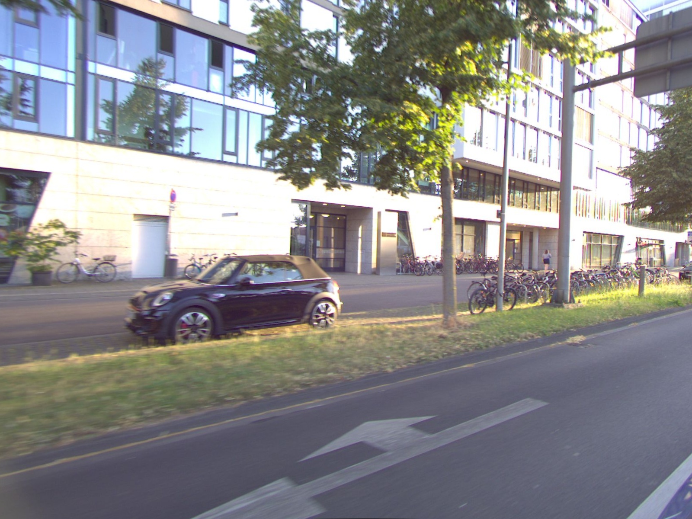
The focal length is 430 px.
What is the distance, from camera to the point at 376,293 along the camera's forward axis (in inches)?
592

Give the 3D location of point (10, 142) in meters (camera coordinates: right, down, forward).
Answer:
(-10.95, -3.67, 14.55)

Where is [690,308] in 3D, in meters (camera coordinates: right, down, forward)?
(10.49, 1.44, 12.58)

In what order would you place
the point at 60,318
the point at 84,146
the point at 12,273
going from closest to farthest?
the point at 60,318
the point at 12,273
the point at 84,146

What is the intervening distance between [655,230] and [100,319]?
60.4 metres

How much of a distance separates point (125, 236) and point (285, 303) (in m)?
11.4

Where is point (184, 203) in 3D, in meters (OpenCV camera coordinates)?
(-6.60, -2.18, 17.87)

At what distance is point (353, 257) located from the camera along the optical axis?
83.3 ft

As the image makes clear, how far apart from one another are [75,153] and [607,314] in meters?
17.5

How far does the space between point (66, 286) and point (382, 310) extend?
10322mm

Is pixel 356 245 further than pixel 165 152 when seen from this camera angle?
Yes

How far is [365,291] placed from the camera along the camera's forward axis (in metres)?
15.7

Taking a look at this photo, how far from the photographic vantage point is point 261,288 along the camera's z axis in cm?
763

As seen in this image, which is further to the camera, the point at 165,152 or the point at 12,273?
the point at 165,152

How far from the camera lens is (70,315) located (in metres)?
9.62

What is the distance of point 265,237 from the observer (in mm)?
20089

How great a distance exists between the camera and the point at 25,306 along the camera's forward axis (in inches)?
417

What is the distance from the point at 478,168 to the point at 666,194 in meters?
11.6

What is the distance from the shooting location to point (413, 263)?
2478cm

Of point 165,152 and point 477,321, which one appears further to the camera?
point 165,152

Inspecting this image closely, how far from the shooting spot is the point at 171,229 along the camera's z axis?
17.6m

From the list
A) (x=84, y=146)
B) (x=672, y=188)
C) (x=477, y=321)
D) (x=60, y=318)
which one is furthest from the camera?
(x=672, y=188)

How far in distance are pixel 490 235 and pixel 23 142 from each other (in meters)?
27.0
